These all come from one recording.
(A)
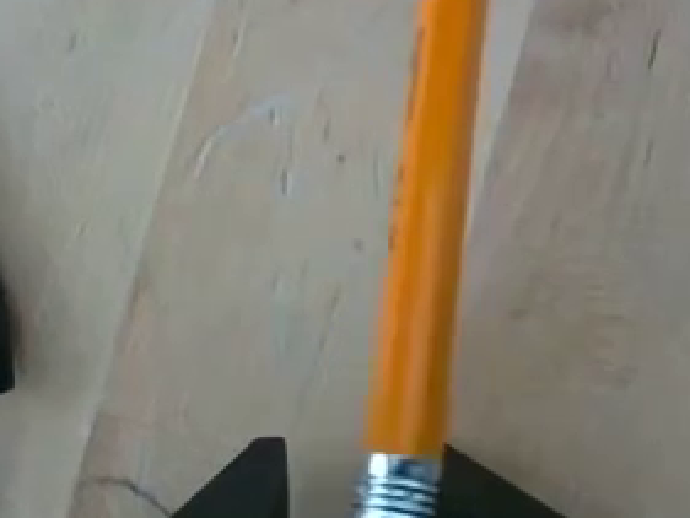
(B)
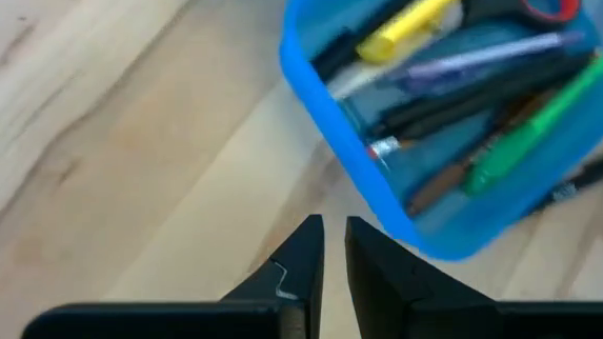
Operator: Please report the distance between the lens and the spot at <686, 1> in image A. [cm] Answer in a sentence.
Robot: The spot at <686, 1> in image A lies at roughly 12.1 cm from the camera.
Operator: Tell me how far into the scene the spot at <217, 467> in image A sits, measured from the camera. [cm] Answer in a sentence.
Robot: The estimated depth of the spot at <217, 467> in image A from the camera is 11.4 cm.
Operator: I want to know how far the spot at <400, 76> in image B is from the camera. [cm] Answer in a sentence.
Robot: The depth of the spot at <400, 76> in image B is 18.3 cm.
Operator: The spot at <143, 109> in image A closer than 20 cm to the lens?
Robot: yep
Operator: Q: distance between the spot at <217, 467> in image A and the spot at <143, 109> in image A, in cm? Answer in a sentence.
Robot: Between the spot at <217, 467> in image A and the spot at <143, 109> in image A, the distance is 5.6 cm.
